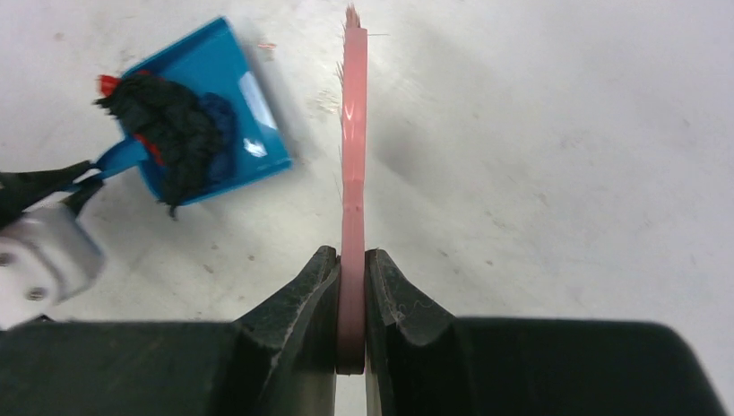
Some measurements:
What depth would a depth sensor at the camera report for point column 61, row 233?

7.0 inches

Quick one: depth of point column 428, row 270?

14.2 inches

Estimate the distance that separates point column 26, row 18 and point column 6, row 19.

0.7 inches

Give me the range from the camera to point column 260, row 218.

14.1 inches

